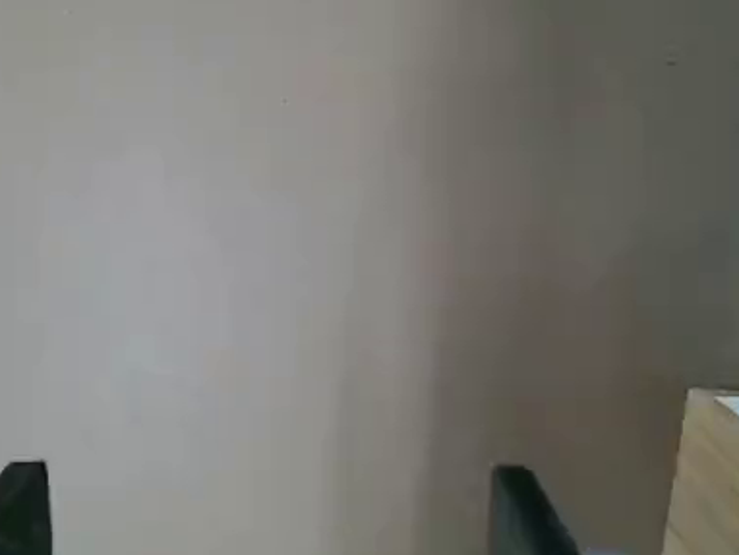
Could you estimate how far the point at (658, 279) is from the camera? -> 63.4 cm
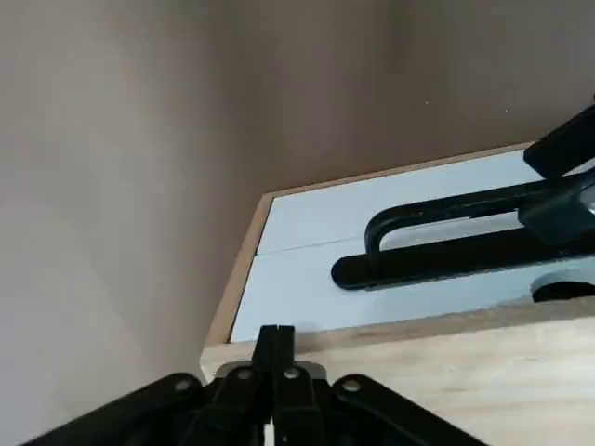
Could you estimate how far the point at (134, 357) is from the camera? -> 46.9 cm
